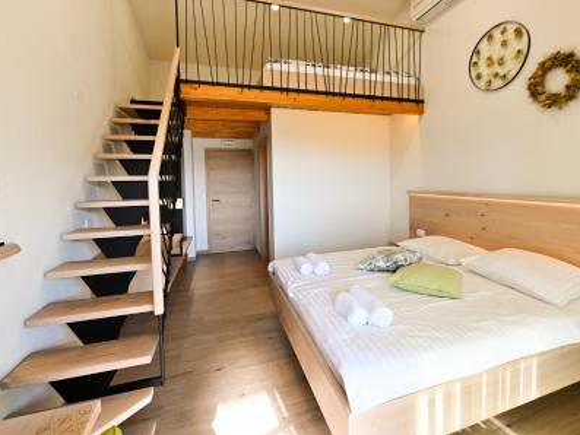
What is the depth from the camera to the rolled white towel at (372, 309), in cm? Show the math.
Edge pixels: (350, 288), (390, 324)
Real size across the line of sight ≈ 28.1 cm
Apparent size = √((390 - 350)² + (324 - 288)²) = 54 px
Focal length ≈ 290 px
Distance from the camera = focal length × real size / apparent size = 290 × 28.1 / 54 = 150.9 cm
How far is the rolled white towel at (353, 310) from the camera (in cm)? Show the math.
Edge pixels: (336, 295), (366, 324)
Real size across the line of sight ≈ 22.4 cm
Apparent size = √((366 - 336)² + (324 - 295)²) = 42 px
Distance from the camera = focal length × real size / apparent size = 290 × 22.4 / 42 = 154.7 cm
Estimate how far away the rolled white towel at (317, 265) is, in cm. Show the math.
Edge pixels: (312, 252), (323, 275)
Real size across the line of sight ≈ 20.1 cm
Apparent size = √((323 - 312)² + (275 - 252)²) = 25 px
Distance from the camera = focal length × real size / apparent size = 290 × 20.1 / 25 = 233.2 cm
